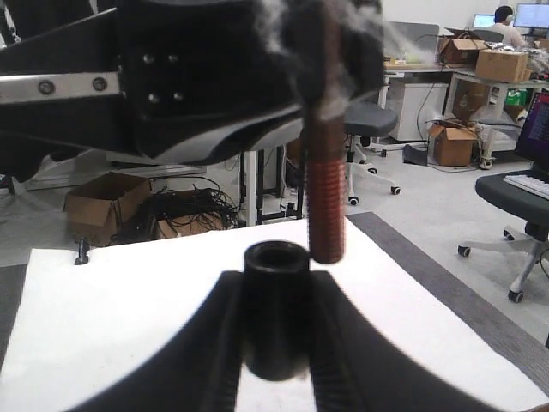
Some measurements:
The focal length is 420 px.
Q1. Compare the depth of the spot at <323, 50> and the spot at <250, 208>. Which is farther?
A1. The spot at <250, 208>.

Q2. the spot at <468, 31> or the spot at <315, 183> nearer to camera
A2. The spot at <315, 183>.

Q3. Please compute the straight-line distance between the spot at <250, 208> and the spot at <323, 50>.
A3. 2.04m.

